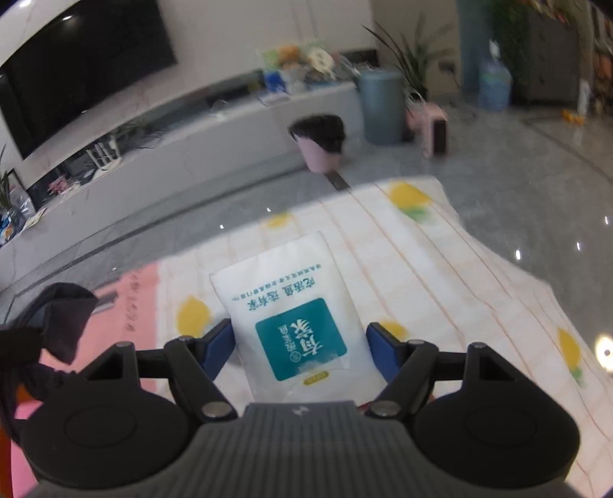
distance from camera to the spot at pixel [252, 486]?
3.7cm.
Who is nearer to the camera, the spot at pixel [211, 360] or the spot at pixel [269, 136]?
The spot at pixel [211, 360].
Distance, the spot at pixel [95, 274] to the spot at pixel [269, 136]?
111.9cm.
